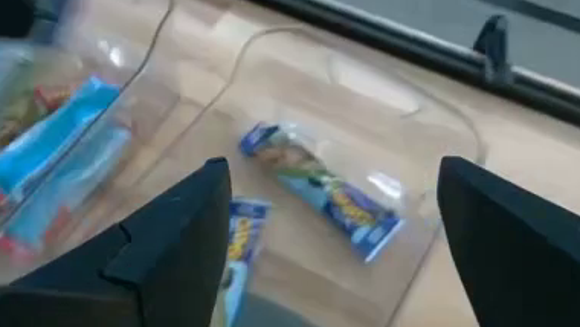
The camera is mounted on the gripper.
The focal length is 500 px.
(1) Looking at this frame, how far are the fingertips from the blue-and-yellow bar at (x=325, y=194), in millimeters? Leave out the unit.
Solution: 269
